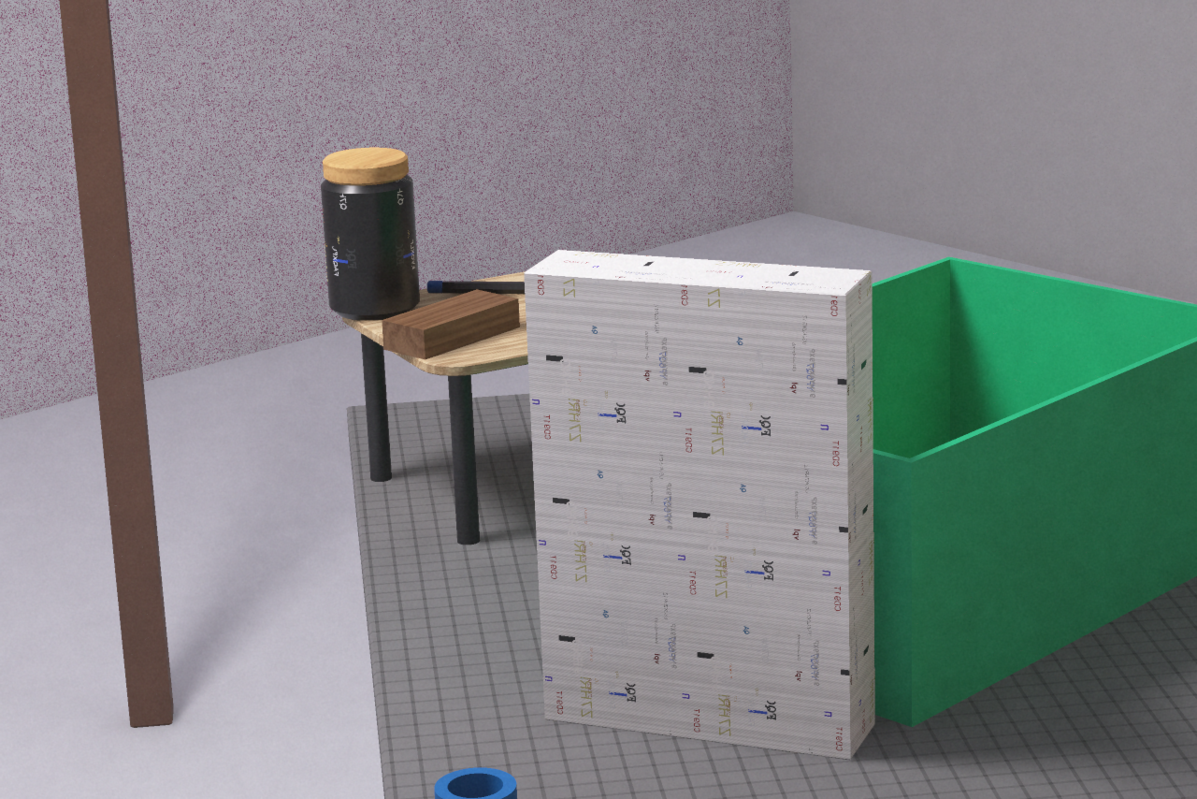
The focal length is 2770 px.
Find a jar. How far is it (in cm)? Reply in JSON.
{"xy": [369, 233], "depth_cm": 203.7}
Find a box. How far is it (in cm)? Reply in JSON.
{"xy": [704, 498], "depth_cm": 162.1}
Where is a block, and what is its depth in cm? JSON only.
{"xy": [451, 324], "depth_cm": 197.7}
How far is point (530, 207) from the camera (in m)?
5.401
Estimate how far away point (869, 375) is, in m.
1.608
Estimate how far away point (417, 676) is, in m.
1.779
